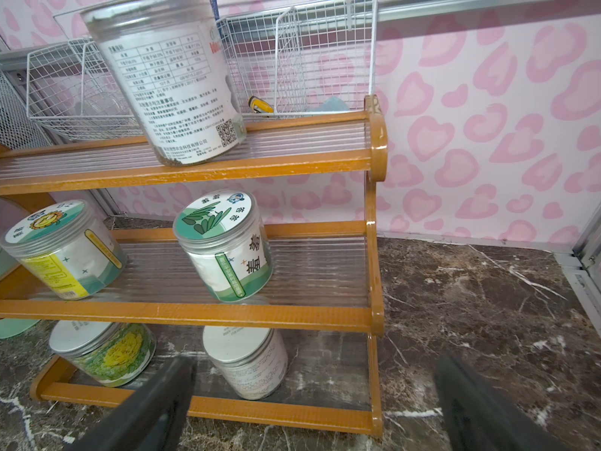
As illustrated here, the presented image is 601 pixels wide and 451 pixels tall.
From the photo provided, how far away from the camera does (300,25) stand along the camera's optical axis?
1.217ft

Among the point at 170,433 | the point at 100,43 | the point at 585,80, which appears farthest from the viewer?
the point at 585,80

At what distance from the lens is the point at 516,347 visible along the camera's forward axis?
1.115 ft

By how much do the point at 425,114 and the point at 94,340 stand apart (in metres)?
0.576

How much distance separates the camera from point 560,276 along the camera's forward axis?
405 millimetres

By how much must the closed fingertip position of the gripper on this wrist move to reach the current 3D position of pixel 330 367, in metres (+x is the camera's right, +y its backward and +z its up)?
(0.040, -0.269, -0.141)

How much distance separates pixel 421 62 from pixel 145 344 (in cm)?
58.8

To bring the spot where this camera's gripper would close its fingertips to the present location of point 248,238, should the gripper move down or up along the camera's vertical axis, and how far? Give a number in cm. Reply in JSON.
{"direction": "up", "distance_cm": 3.9}

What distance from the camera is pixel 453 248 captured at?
1.594ft

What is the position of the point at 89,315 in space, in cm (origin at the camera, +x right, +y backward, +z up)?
(-24.2, -30.0, -9.6)

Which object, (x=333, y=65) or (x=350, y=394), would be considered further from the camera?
(x=333, y=65)

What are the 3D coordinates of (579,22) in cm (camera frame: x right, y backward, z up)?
(35.9, -30.9, 24.3)

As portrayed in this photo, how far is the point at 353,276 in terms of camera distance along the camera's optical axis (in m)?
0.283

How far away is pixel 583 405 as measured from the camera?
28.3 centimetres

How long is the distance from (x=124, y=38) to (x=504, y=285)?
558mm

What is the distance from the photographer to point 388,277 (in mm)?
465

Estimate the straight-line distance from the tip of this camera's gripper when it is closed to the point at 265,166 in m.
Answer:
0.141

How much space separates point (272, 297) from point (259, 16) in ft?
1.225

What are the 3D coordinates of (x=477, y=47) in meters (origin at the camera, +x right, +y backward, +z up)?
(0.256, -0.352, 0.239)

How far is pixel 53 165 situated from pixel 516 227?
0.730 m

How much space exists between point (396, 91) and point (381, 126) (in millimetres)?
292

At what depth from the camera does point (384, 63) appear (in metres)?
0.399

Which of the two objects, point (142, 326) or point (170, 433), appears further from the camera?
point (142, 326)

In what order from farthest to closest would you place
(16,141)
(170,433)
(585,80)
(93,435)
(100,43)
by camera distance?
(16,141) → (585,80) → (100,43) → (170,433) → (93,435)

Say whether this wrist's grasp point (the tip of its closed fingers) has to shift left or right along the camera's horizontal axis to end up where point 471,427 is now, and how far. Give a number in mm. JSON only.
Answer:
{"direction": "right", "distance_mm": 47}

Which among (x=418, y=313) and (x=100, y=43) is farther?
(x=418, y=313)

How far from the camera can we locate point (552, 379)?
307 millimetres
